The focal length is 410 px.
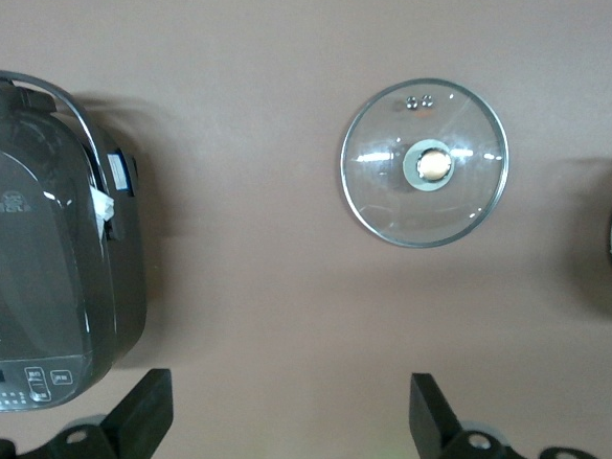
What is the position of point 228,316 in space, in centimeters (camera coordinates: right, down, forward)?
(-12.1, 13.6, 63.3)

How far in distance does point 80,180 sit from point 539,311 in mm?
656

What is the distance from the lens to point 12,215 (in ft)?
1.317

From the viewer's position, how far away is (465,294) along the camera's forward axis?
2.018ft

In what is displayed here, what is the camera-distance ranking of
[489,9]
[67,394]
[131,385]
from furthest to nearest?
[131,385] > [489,9] > [67,394]

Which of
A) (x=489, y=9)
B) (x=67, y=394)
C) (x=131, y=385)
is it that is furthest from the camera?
(x=131, y=385)

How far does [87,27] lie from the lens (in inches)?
22.57

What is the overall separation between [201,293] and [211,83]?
0.310 meters

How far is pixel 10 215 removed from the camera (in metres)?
0.401

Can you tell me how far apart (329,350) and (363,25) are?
0.481 m

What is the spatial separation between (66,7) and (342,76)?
390 mm

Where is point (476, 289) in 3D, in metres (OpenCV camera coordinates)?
(0.263, 0.092, 0.613)

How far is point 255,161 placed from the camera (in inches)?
23.41

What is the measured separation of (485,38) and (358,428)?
62.3cm

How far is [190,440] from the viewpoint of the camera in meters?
0.669

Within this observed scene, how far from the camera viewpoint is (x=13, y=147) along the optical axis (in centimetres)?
39.9

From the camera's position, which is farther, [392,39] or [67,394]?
[392,39]

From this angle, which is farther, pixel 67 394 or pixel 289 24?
pixel 289 24

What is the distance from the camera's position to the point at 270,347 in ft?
2.097

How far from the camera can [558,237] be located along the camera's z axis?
597 mm

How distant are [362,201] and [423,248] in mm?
117

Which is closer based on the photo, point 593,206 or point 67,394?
point 67,394

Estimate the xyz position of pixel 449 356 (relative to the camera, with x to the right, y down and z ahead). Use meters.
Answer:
(0.228, 0.202, 0.631)
